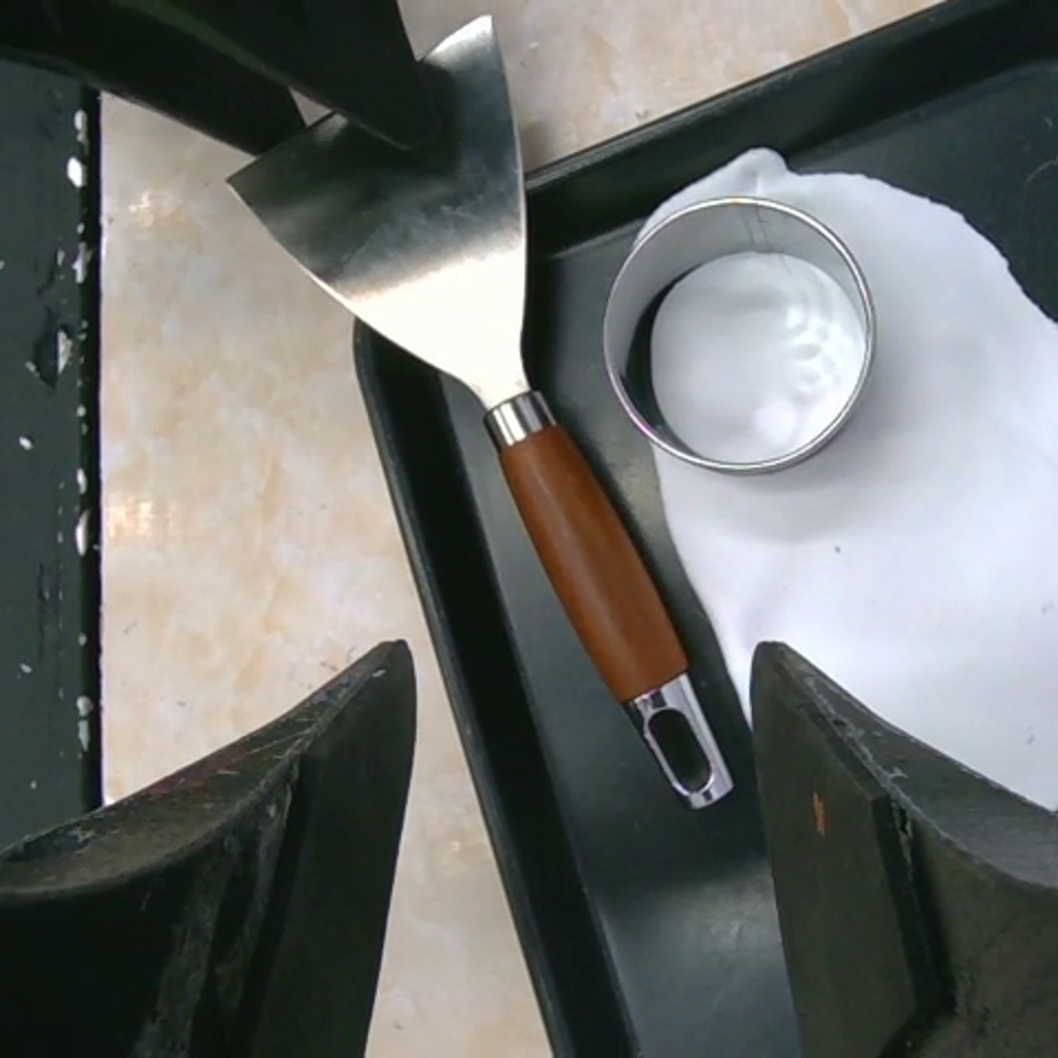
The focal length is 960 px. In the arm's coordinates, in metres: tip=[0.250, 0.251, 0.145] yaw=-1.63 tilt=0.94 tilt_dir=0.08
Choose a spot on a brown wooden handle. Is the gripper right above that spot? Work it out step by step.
Brown wooden handle: at (591, 563)
Where the gripper would land: (669, 633)
Gap right in the picture ≈ -0.020 m
Gap up in the picture ≈ 0.019 m
Picture right, in the arm's axes = (cos(yaw), sin(yaw)) = (cos(-1.63), sin(-1.63)) = (-0.059, -0.998)
Picture up, in the arm's axes = (-sin(yaw), cos(yaw)) = (0.998, -0.059)
Move = gap right * picture right + gap up * picture up = -0.020 * (-0.059, -0.998) + 0.019 * (0.998, -0.059) = (0.020, 0.019) m
Goal = tip + move = (0.250, 0.251) + (0.020, 0.019) = (0.270, 0.270) m
Length of the move = sqrt(0.020^2 + 0.019^2) = 0.028 m
Lined up (within 0.02 m)? 0.028 >= 0.02, so no
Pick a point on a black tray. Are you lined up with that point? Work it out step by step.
Black tray: at (1052, 115)
Where the gripper would land: (669, 633)
Gap right in the picture ≈ 0.106 m
Gap up in the picture ≈ 0.144 m
Picture right, in the arm's axes = (cos(yaw), sin(yaw)) = (cos(-1.63), sin(-1.63)) = (-0.059, -0.998)
Picture up, in the arm's axes = (-sin(yaw), cos(yaw)) = (0.998, -0.059)
Move = gap right * picture right + gap up * picture up = 0.106 * (-0.059, -0.998) + 0.144 * (0.998, -0.059) = (0.137, -0.114) m
Goal = tip + move = (0.250, 0.251) + (0.137, -0.114) = (0.387, 0.137) m
Length of the move = sqrt(0.137^2 + (-0.114)^2) = 0.178 m
Lined up (within 0.02 m)? 0.178 >= 0.02, so no
